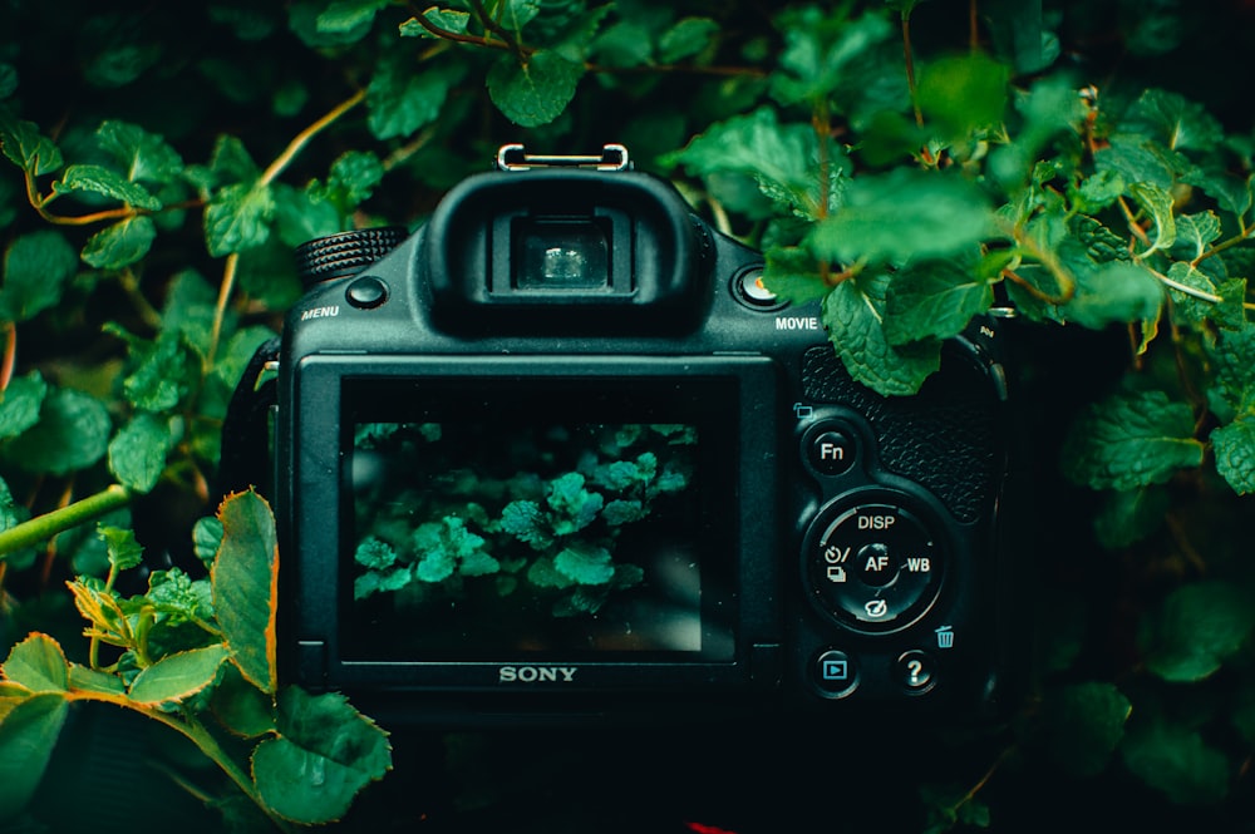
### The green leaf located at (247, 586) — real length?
The actual length of the green leaf located at (247, 586) is close to 3.4 cm.

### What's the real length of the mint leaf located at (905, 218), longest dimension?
Physically, the mint leaf located at (905, 218) is about 2.6 cm in length.

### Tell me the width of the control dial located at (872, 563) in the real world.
The control dial located at (872, 563) has a width of 2.5 cm.

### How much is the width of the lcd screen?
In reality, the lcd screen is 6.8 cm wide.

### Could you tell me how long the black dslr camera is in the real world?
The estimate for the length of the black dslr camera is 13.2 cm.

